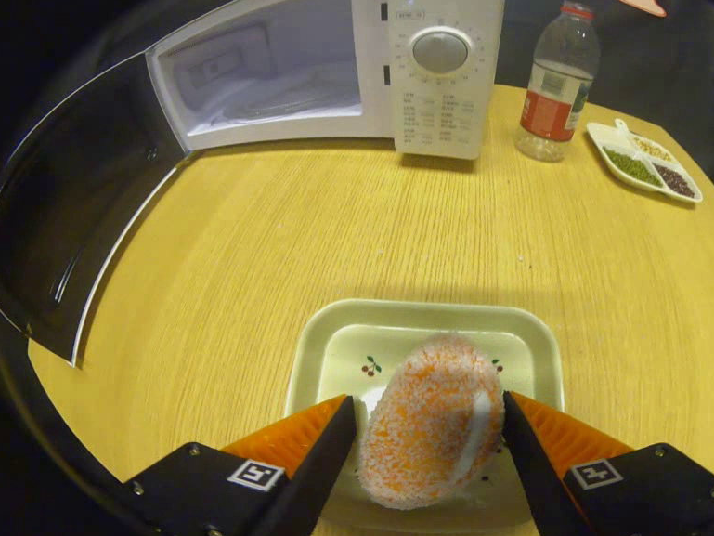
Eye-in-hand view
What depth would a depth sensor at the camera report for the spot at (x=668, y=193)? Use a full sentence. The spot at (x=668, y=193) appears at a camera distance of 172 mm.
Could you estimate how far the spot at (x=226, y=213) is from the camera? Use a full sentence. In this image, the depth of the spot at (x=226, y=213) is roughly 275 mm.
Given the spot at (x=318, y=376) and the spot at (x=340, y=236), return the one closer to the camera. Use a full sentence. Of the spot at (x=318, y=376) and the spot at (x=340, y=236), the one in front from the camera's view is the spot at (x=318, y=376).
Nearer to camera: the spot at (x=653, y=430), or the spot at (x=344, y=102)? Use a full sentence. Between the spot at (x=653, y=430) and the spot at (x=344, y=102), the one more in the foreground is the spot at (x=653, y=430).
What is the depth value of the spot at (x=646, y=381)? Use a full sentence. The estimated depth of the spot at (x=646, y=381) from the camera is 108 mm.
